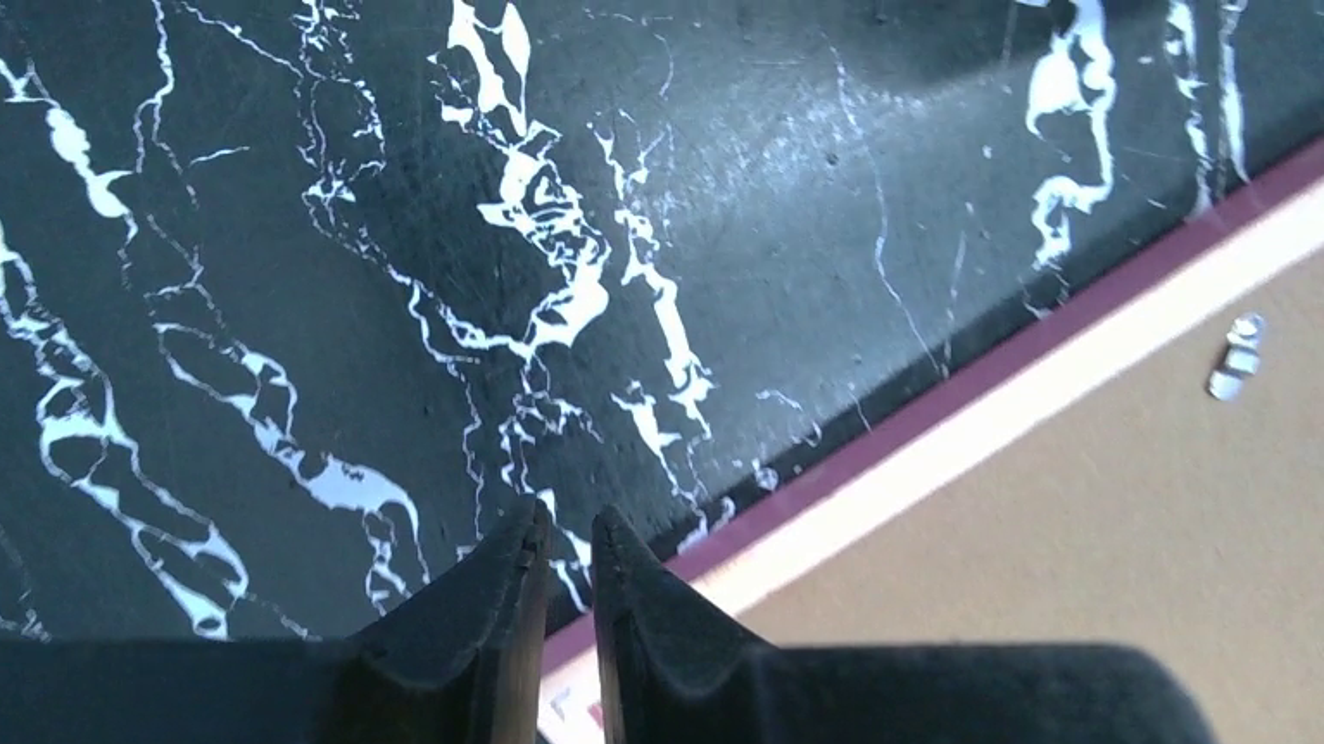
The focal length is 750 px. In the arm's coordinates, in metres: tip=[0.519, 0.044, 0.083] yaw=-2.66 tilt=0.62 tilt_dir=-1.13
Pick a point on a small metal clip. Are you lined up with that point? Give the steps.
Small metal clip: pixel (1240, 363)
Spot straight below the gripper: (562, 428)
Offset right in the image ~ 0.191 m
Offset up in the image ~ 0.018 m
Image right, in the arm's axes = (cos(yaw), sin(yaw)) = (cos(-2.66), sin(-2.66)) = (-0.886, -0.463)
Image up, in the arm's axes = (-sin(yaw), cos(yaw)) = (0.463, -0.886)
Move = offset right * image right + offset up * image up = 0.191 * (-0.886, -0.463) + 0.018 * (0.463, -0.886) = (-0.161, -0.104) m
New position = tip + move = (0.519, 0.044) + (-0.161, -0.104) = (0.358, -0.060) m
Length of the move = sqrt((-0.161)**2 + (-0.104)**2) = 0.192 m
Lined up (within 0.02 m)? 0.192 >= 0.02, so no
